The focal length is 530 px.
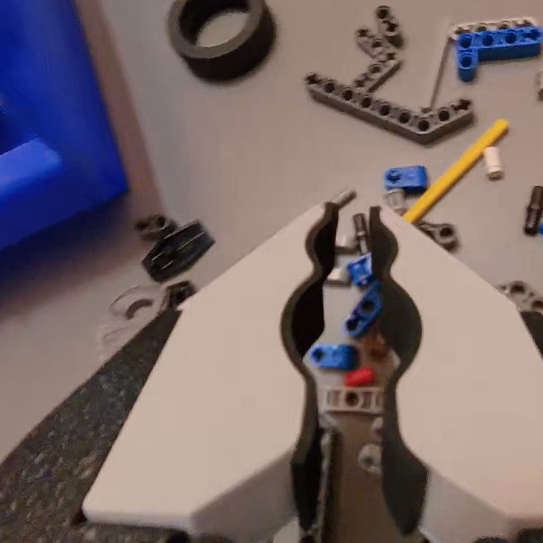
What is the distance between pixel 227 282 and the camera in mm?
107

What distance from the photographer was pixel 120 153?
236 millimetres

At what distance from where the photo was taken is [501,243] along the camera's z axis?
17.2 centimetres

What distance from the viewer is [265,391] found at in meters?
0.082

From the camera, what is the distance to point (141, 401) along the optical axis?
8.3 centimetres
